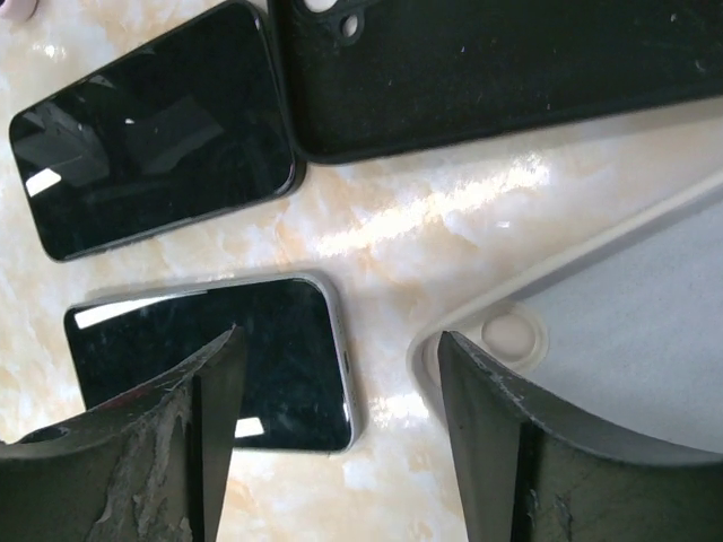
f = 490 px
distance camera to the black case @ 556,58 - 0.134 meters
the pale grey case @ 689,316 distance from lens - 0.135 meters
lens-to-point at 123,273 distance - 0.225 meters
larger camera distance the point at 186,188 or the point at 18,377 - the point at 18,377
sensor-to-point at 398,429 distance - 0.179 meters
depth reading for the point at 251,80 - 0.172 meters
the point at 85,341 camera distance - 0.228 meters
